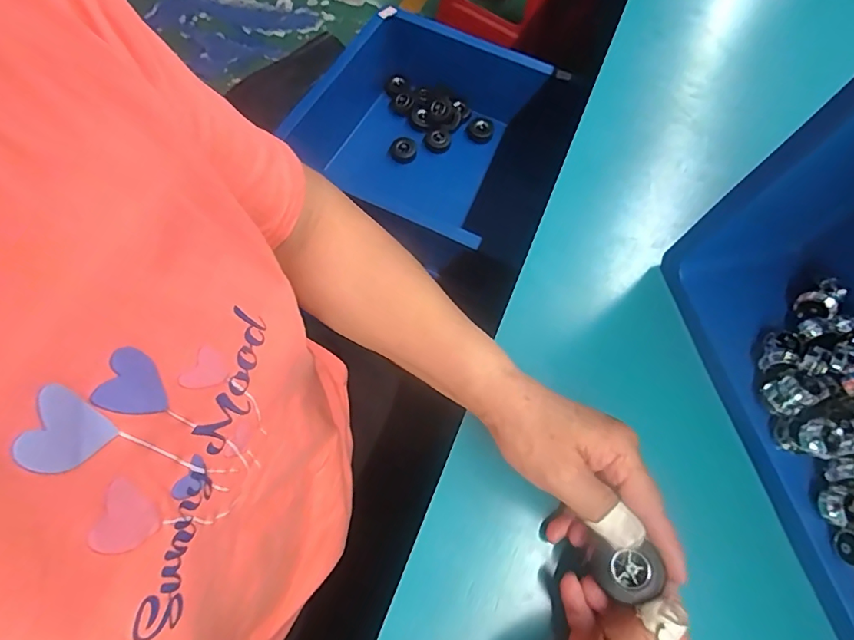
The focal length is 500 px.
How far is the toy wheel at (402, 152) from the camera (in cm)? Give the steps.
Edge pixels: (388, 151), (417, 151)
Actual span ≈ 4.2 cm
Apparent span = 417 − 388 = 29 px
Depth = focal length × actual span ÷ apparent span = 500 × 4.2 ÷ 29 = 72.4 cm
